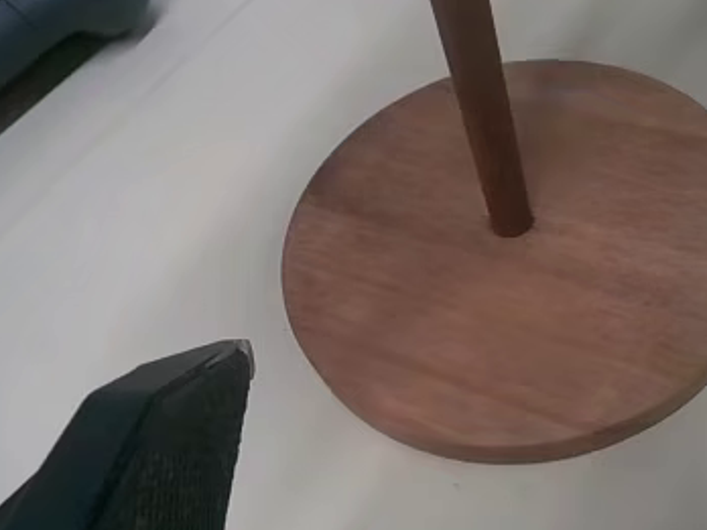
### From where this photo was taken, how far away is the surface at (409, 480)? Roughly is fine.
20 cm

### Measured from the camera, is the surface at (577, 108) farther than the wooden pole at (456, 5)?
yes

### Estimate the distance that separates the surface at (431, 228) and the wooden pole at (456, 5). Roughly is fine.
8 cm

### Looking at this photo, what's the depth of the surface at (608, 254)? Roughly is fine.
21 cm

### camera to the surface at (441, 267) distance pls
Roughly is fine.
22 cm

